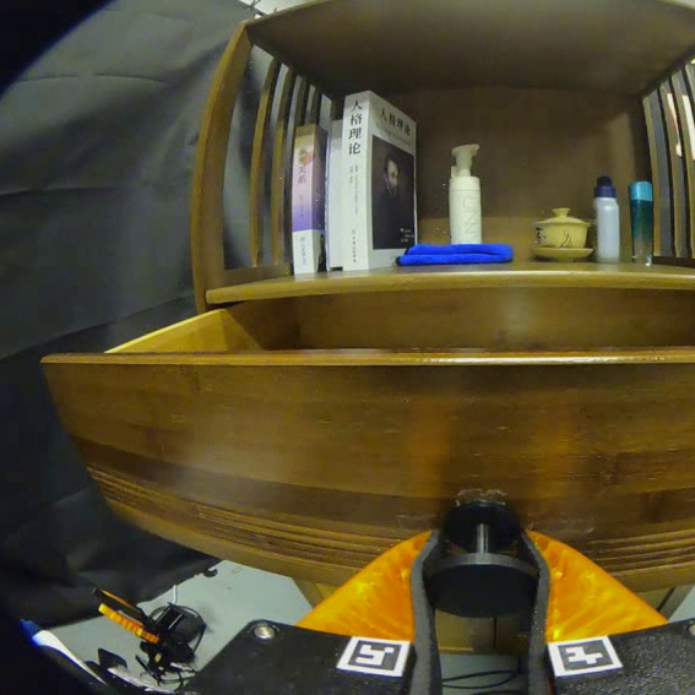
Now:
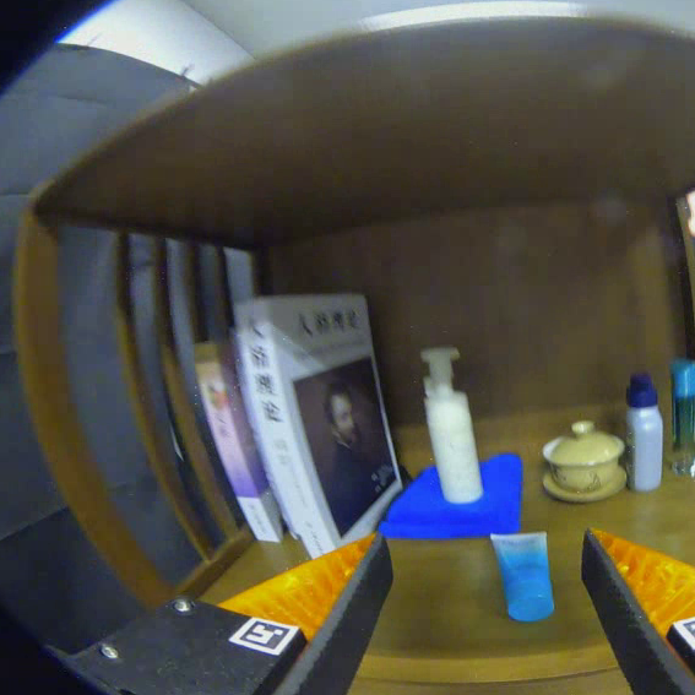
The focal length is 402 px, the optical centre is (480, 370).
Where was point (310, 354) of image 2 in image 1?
[384, 130]
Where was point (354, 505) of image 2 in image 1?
[387, 235]
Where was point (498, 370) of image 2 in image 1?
[503, 183]
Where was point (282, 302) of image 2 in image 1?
[376, 96]
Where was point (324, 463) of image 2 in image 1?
[377, 193]
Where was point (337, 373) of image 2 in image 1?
[395, 150]
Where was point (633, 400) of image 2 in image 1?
[598, 192]
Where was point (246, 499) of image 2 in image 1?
[300, 232]
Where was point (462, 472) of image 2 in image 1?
[469, 227]
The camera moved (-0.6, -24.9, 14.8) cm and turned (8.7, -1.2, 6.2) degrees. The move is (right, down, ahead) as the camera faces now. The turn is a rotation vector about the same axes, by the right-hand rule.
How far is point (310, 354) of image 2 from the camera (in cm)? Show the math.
Match in image 1: (384, 130)
Lens distortion: too large to triangulate
Depth by eye ≈ 30.9 cm
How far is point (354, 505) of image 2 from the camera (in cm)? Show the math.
Match in image 1: (387, 235)
Lens distortion: too large to triangulate
Depth by eye ≈ 33.9 cm
